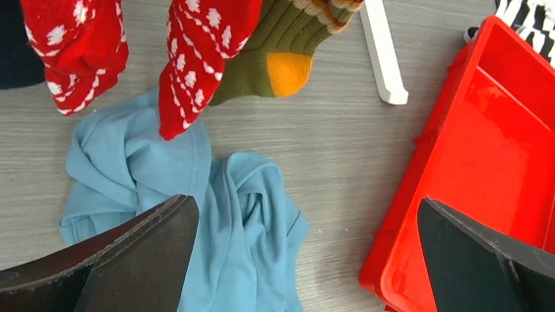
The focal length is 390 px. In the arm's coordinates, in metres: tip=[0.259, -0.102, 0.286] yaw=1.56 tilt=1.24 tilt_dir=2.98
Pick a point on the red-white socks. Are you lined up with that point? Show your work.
Red-white socks: pixel (212, 9)
Going straight down, the gripper lands at: (213, 252)
Gap right in the picture ≈ -0.039 m
Gap up in the picture ≈ 0.109 m
Picture right, in the arm's axes = (cos(yaw), sin(yaw)) = (cos(1.56), sin(1.56)) = (0.011, 1.000)
Picture up, in the arm's axes = (-sin(yaw), cos(yaw)) = (-1.000, 0.011)
Move = gap right · picture right + gap up · picture up = -0.039 · (0.011, 1.000) + 0.109 · (-1.000, 0.011) = (-0.109, -0.038) m
Goal = tip + move = (0.259, -0.102) + (-0.109, -0.038) = (0.150, -0.140) m
Length of the move = √((-0.109)² + (-0.038)²) = 0.115 m
Lined up (within 0.02 m)? 0.115 ≥ 0.02, so no
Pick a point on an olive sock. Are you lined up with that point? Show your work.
Olive sock: pixel (315, 9)
Going straight down, the gripper lands at: (213, 252)
Gap right in the picture ≈ 0.029 m
Gap up in the picture ≈ 0.146 m
Picture right, in the arm's axes = (cos(yaw), sin(yaw)) = (cos(1.56), sin(1.56)) = (0.011, 1.000)
Picture up, in the arm's axes = (-sin(yaw), cos(yaw)) = (-1.000, 0.011)
Move = gap right · picture right + gap up · picture up = 0.029 · (0.011, 1.000) + 0.146 · (-1.000, 0.011) = (-0.146, 0.031) m
Goal = tip + move = (0.259, -0.102) + (-0.146, 0.031) = (0.113, -0.071) m
Length of the move = √((-0.146)² + 0.031²) = 0.149 m
Lined up (within 0.02 m)? 0.149 ≥ 0.02, so no
